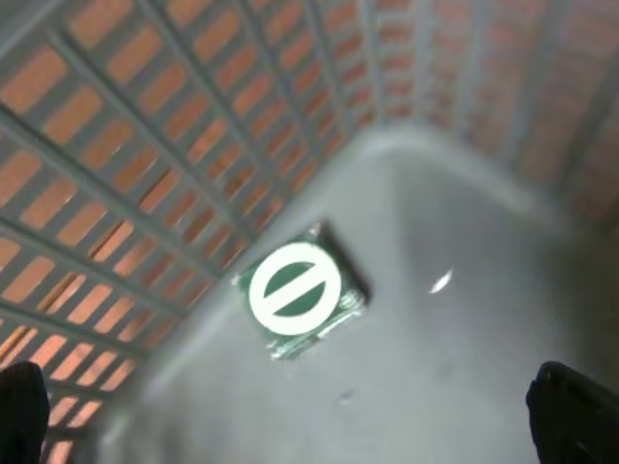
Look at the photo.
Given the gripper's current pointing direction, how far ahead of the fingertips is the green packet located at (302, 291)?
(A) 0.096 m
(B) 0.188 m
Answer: B
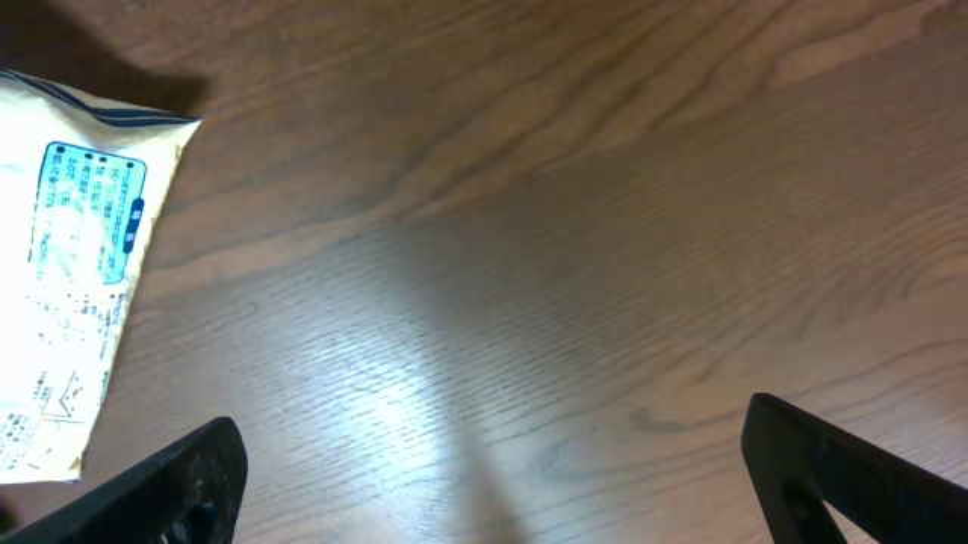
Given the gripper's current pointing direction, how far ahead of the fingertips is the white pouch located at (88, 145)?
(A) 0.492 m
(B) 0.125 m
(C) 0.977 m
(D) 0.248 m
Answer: B
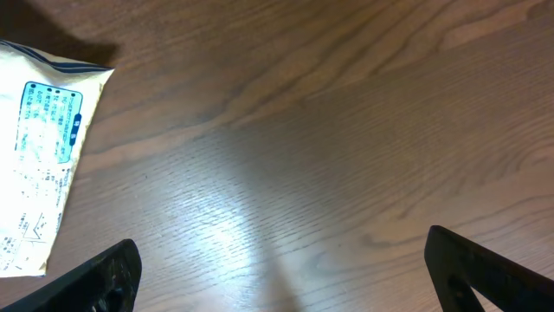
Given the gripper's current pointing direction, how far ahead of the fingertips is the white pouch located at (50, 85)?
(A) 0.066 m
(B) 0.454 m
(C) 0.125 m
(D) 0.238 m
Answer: C
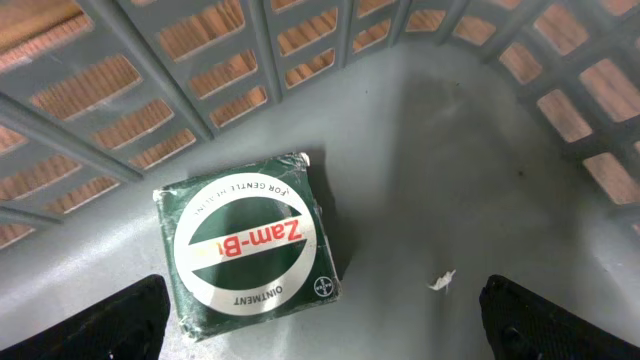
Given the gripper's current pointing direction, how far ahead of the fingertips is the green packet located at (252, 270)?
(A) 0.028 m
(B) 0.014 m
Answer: A
